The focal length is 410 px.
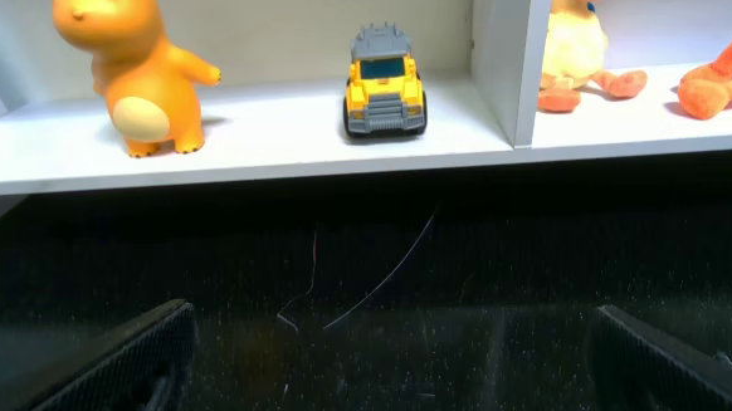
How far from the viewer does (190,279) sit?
0.35 metres

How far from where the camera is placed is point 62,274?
37.1 centimetres

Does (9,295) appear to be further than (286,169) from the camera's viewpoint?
Yes

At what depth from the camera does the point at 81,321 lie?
319 millimetres

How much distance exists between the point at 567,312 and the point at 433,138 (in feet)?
0.52

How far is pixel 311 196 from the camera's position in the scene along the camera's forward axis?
44.8cm

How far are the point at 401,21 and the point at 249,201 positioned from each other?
9.94 inches

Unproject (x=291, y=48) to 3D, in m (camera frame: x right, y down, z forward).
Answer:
(-0.082, -0.173, 0.448)

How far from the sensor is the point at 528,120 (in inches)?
10.92

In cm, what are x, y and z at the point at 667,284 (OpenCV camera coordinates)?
(22.3, 5.9, 29.9)

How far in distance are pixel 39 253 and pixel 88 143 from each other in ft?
0.43

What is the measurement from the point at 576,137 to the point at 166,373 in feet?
0.93

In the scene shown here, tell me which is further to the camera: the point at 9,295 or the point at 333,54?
the point at 333,54

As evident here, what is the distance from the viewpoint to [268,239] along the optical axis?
38.8cm

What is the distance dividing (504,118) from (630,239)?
0.16m

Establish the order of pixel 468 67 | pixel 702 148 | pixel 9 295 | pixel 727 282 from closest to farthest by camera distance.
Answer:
1. pixel 702 148
2. pixel 727 282
3. pixel 9 295
4. pixel 468 67

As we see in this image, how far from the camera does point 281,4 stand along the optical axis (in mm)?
423

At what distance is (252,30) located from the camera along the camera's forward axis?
17.26 inches

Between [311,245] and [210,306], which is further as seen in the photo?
[311,245]

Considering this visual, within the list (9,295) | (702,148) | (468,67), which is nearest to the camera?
(702,148)

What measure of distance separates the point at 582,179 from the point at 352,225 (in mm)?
251

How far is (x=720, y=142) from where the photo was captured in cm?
27.1

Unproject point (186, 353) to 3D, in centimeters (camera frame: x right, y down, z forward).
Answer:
(-4.4, 3.6, 9.9)
